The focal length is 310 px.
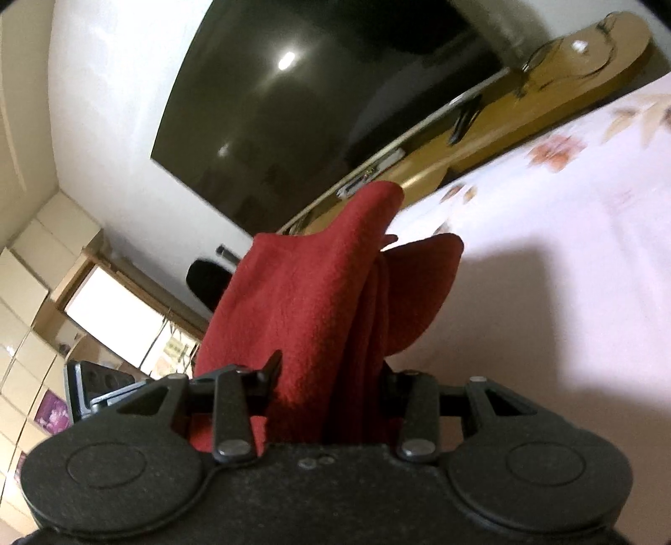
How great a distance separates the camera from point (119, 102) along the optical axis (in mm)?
1155

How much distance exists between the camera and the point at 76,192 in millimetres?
2022

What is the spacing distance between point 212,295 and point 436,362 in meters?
2.26

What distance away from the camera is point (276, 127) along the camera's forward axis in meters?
0.83

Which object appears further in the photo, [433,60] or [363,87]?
[363,87]

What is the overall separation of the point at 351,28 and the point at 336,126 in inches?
11.61

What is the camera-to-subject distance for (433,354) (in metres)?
0.23

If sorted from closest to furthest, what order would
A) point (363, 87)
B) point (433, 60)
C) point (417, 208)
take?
1. point (417, 208)
2. point (433, 60)
3. point (363, 87)

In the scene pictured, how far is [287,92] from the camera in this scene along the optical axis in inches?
28.75

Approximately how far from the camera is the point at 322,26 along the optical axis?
550mm

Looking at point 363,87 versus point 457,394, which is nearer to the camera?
point 457,394

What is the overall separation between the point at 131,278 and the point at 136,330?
0.55 m

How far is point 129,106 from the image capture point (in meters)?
1.17

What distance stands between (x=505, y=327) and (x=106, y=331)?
10.973 ft

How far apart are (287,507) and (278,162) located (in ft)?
3.34

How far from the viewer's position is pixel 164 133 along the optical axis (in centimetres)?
94.0

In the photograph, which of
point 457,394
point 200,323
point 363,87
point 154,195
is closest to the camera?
point 457,394

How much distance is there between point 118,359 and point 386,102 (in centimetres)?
314.1

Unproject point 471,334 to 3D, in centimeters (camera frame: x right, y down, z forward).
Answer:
(10.3, 3.5, 21.5)

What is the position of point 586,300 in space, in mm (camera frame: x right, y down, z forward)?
(161, 9, 149)

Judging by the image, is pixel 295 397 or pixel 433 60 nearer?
pixel 295 397

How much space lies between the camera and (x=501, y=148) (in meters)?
0.52

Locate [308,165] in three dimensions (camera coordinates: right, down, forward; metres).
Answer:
(-0.080, -0.383, 0.928)
